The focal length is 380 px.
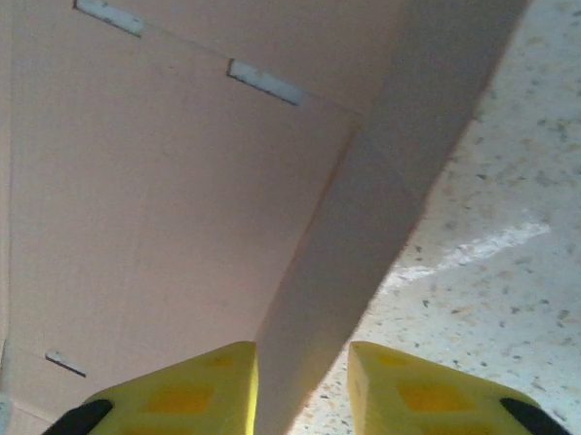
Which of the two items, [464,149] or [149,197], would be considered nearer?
[464,149]

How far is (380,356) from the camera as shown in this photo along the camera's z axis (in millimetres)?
80

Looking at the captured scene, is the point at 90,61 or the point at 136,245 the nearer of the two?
the point at 90,61

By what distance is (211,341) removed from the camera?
5.60 inches

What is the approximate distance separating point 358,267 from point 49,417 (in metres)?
0.180

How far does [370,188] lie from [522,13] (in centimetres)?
5.1

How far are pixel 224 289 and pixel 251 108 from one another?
0.062 m

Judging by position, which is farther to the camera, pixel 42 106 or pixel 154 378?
pixel 42 106

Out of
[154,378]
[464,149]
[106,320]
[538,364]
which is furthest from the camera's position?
[106,320]

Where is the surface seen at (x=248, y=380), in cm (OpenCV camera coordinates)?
(-0.9, 3.4, 8.0)

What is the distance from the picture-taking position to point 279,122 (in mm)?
102

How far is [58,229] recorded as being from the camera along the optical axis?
0.136 meters

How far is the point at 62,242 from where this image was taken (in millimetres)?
138

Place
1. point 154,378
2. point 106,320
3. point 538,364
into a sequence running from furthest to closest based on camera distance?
point 106,320, point 538,364, point 154,378

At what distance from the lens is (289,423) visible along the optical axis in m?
0.152

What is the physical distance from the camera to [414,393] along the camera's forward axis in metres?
0.071

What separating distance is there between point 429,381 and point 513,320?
0.058 m

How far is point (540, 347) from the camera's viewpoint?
11.3cm

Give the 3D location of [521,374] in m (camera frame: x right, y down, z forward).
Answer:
(0.073, 0.050, 0.118)

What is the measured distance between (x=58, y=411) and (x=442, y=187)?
0.663 ft

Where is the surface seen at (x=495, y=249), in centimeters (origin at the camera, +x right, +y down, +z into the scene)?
(5.7, 0.9, 10.4)

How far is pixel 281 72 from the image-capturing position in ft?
0.318
